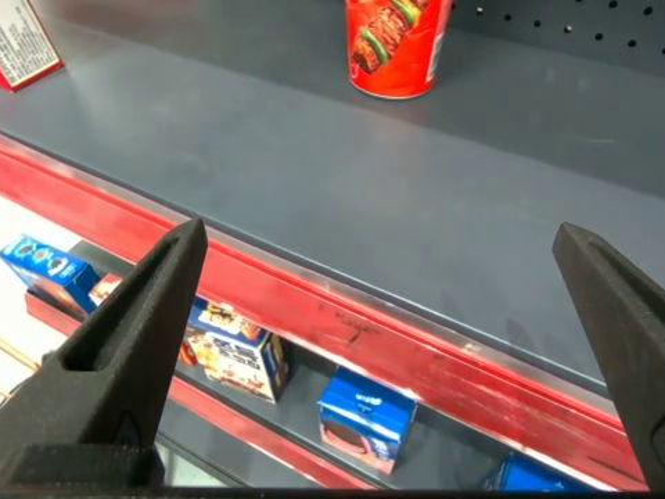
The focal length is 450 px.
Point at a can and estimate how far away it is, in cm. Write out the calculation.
Position in the image: (395, 27)
Edges: (348, 49), (439, 49)
Size in pixels = 439 − 348 = 91 px
Physical size ≈ 6.3 cm
Depth = focal length × physical size ÷ size in pixels = 450 × 6.3 ÷ 91 = 31.2 cm
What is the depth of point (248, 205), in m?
0.27
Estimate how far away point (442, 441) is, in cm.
54.0
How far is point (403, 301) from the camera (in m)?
0.23
